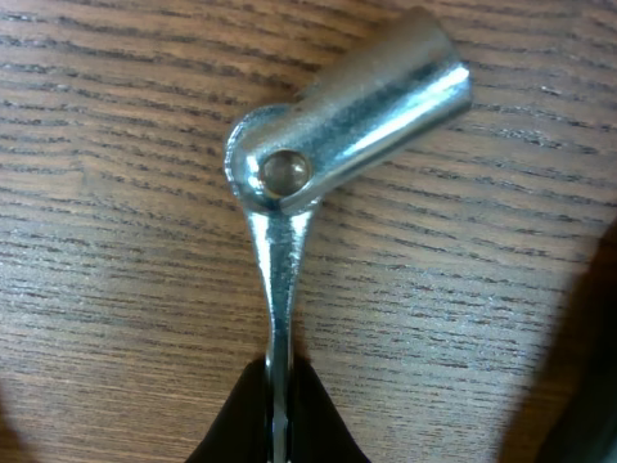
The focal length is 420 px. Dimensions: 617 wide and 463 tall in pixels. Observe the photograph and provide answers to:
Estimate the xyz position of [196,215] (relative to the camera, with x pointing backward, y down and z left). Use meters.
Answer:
(-0.078, -0.003, 0.021)

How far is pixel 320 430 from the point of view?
2.50 inches

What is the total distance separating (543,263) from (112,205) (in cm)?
8.5

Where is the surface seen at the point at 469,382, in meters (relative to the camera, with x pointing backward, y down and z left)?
(-0.100, 0.035, -0.037)

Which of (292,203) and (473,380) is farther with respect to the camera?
(473,380)

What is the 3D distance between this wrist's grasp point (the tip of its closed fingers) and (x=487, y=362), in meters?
0.05

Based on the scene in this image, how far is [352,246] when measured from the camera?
8.3cm

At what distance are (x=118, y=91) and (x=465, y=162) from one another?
6.2cm

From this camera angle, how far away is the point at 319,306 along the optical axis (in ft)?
0.29

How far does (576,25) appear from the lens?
0.07 metres

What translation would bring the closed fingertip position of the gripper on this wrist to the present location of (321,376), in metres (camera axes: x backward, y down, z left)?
(-0.002, -0.001, -0.010)

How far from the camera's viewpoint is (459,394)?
0.10 metres

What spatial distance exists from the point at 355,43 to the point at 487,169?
0.108 feet

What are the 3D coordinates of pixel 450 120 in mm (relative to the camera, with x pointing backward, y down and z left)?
(-72, -19, -24)

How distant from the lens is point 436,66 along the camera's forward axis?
6.6cm

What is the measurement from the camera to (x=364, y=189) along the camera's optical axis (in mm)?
78

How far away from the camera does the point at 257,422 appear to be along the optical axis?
6.7cm

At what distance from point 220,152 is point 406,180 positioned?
34 mm

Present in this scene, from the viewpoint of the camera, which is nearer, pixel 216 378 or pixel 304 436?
pixel 304 436

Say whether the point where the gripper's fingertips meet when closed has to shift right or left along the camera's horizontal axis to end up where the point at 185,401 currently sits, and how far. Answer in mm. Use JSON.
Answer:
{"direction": "left", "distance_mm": 23}

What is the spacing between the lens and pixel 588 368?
9.9 centimetres

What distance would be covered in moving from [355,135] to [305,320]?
1.62 inches

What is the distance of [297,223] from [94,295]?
0.04 m

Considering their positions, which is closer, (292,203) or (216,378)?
(292,203)

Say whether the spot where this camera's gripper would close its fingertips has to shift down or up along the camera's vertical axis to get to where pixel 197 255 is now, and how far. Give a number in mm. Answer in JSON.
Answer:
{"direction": "up", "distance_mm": 30}
